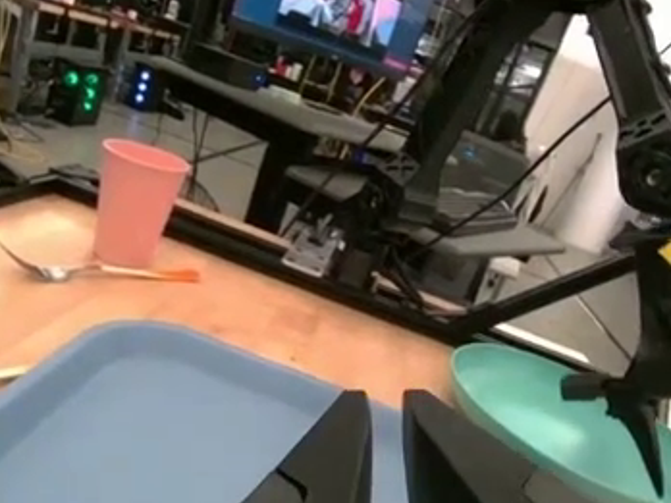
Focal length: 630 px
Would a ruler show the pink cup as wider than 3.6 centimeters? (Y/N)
Y.
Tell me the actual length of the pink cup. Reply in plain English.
Somewhere around 11.8 centimeters.
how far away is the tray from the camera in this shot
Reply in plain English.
Somewhere near 35.7 centimeters.
